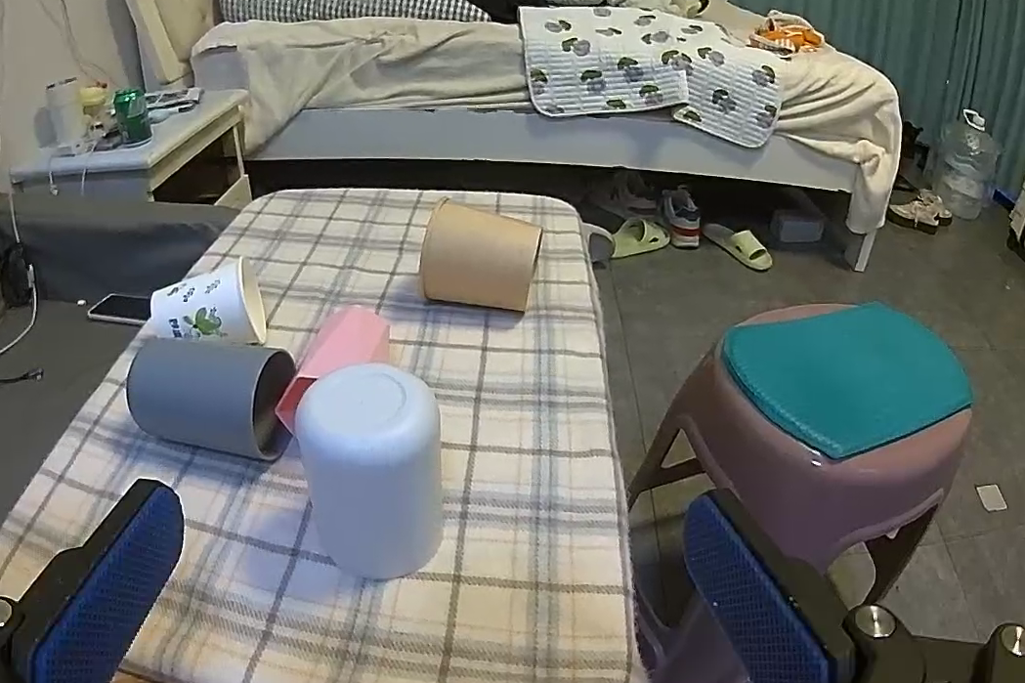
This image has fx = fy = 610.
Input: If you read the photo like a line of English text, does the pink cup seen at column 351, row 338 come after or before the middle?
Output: before
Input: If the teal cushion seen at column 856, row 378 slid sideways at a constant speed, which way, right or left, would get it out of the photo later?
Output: left
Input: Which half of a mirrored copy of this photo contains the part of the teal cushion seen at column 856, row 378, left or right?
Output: left
